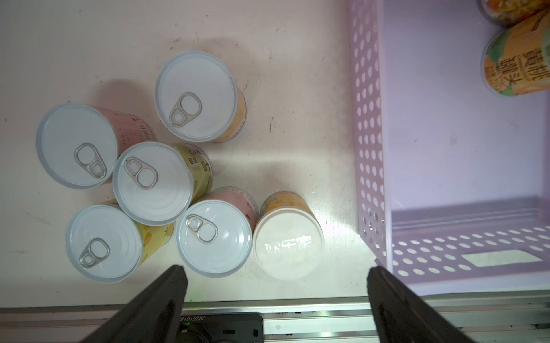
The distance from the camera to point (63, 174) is 179 mm.
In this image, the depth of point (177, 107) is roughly 174 mm.
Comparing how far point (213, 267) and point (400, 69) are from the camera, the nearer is point (213, 267).
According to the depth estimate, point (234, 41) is 226 mm from the camera.
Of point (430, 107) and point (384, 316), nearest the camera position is point (384, 316).
